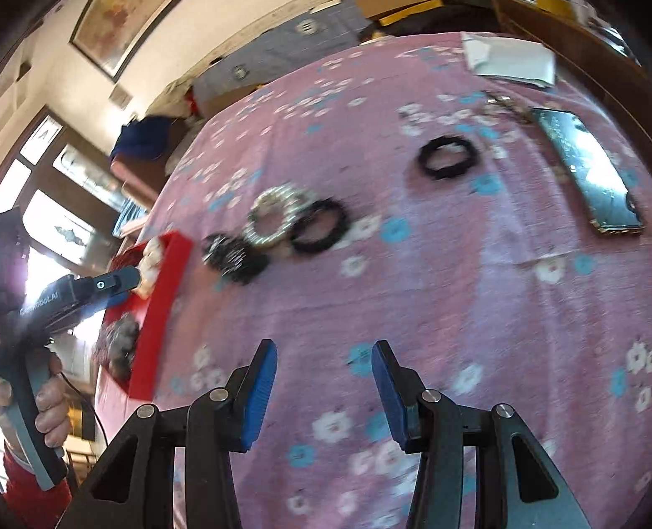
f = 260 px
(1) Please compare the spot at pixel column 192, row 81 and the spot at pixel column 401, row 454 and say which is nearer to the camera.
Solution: The spot at pixel column 401, row 454.
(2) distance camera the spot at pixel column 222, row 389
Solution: 3.0 in.
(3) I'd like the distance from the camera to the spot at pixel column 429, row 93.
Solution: 10.2 in.
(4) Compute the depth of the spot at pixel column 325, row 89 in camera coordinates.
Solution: 15.0 in.
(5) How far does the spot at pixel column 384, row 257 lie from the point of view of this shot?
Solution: 7.5 in.
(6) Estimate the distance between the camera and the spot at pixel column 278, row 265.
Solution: 9.3 in.
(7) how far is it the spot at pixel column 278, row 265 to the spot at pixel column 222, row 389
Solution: 6.5 in.
